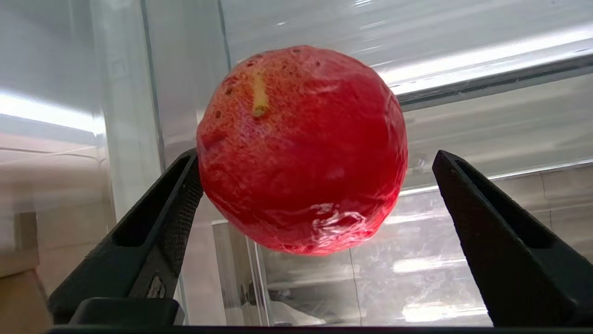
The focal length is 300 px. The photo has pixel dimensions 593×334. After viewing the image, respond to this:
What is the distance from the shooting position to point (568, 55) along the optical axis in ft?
0.66

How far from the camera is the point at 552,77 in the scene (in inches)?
8.06

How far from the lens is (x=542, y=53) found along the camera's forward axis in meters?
0.20

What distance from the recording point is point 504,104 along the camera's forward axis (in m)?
0.21

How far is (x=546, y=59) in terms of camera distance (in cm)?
20.2

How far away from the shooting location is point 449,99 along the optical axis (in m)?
0.22

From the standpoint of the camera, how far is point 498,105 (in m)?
0.21

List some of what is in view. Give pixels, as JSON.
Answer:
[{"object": "fruit", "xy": [301, 148]}]

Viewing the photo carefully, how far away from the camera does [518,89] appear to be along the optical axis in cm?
21.0
